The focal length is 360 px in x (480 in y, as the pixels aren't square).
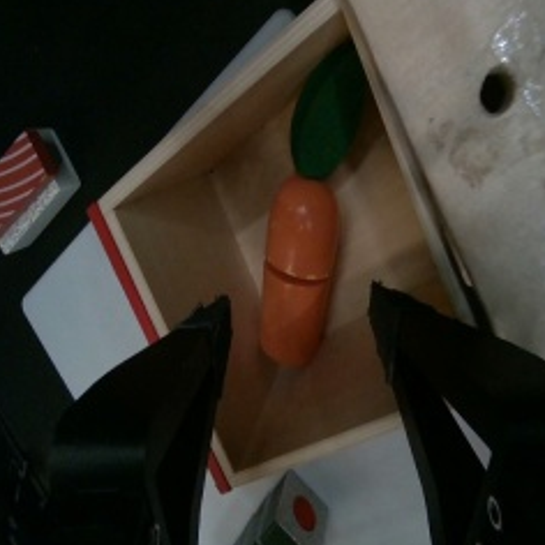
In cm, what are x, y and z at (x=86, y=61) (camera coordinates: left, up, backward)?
(11.9, 10.1, -23.2)

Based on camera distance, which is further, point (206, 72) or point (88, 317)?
point (88, 317)

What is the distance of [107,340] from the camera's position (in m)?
0.27

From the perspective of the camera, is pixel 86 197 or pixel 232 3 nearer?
pixel 232 3

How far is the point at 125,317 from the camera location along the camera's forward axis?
0.26m

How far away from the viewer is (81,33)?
22.9cm

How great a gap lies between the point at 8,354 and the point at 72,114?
172 mm

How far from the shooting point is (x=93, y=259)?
0.854 ft

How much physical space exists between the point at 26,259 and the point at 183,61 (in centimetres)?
17.6

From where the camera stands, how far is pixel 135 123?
0.753ft

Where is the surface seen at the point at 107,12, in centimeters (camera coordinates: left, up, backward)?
(10.1, 11.9, -22.1)

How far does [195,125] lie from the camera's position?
0.463 ft

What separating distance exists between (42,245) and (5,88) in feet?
0.28

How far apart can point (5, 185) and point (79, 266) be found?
0.192 ft

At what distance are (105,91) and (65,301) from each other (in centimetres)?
12.2

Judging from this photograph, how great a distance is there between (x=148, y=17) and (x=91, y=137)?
72mm

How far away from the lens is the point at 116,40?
0.731 ft

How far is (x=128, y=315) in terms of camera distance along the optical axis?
0.26 m

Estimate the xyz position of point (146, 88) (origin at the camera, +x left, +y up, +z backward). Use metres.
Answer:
(0.077, 0.085, -0.222)

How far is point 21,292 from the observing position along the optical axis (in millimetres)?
290

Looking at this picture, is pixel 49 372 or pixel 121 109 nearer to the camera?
pixel 121 109
